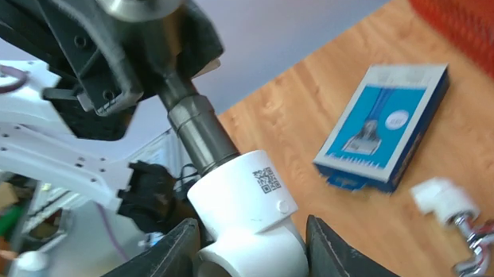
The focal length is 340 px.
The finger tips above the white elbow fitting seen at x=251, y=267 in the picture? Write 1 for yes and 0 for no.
1
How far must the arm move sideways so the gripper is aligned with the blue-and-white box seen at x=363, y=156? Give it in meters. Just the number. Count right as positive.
0.151
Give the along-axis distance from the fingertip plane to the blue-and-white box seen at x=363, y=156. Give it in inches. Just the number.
9.0
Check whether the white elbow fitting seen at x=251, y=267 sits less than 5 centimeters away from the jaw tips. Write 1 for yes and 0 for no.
1
